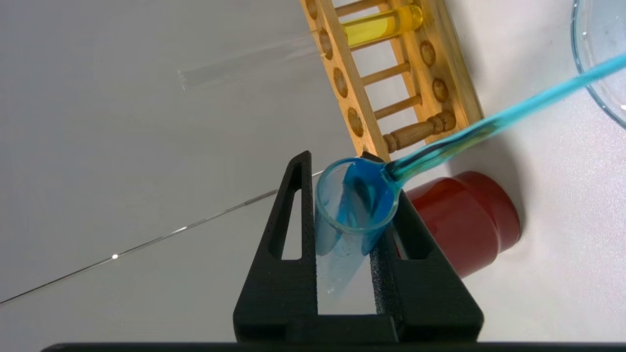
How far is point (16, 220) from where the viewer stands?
361 millimetres

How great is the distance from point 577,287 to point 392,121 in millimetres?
225

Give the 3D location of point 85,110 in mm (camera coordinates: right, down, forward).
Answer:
(-265, -75, 370)

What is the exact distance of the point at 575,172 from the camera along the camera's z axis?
17.5cm

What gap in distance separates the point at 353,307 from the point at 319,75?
0.326m

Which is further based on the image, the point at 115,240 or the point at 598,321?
the point at 115,240

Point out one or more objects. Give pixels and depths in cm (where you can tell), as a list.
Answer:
- stream [513, 115]: 19.0 cm
- dish [578, 44]
- tube [354, 195]

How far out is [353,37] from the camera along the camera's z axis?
217 mm

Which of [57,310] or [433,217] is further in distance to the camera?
[57,310]

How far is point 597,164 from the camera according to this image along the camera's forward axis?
0.533 feet

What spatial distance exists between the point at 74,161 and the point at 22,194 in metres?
0.067

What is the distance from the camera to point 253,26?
0.404m

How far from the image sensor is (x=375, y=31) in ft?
0.731

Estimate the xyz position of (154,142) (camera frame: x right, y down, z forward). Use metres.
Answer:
(-0.192, -0.039, 0.387)

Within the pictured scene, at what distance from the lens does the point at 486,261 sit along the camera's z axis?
0.232m

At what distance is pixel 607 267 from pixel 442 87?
15.1cm

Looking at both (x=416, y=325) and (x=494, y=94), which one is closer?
(x=416, y=325)

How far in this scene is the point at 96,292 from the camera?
0.382 meters
